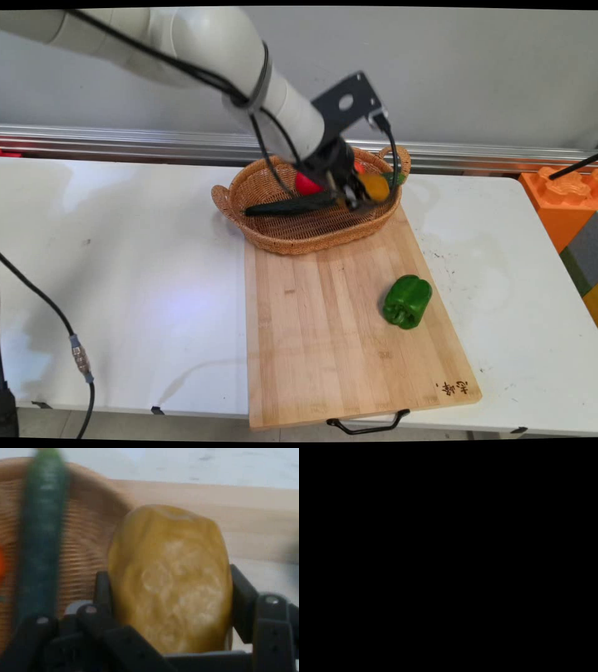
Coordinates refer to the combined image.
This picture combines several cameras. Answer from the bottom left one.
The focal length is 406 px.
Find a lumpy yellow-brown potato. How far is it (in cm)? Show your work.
Location: (170, 575)
Edge pixels: (111, 582), (231, 575)
Apparent span = sqrt((231 - 111)**2 + (582 - 575)**2) = 120 px
Actual span ~ 4.7 cm
Depth = focal length * actual span / apparent span = 406 * 4.7 / 120 = 15.9 cm
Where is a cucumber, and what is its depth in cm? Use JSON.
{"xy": [40, 542], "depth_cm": 31.0}
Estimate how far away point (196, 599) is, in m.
0.15
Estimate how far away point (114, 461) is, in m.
0.42
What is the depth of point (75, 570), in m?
0.38
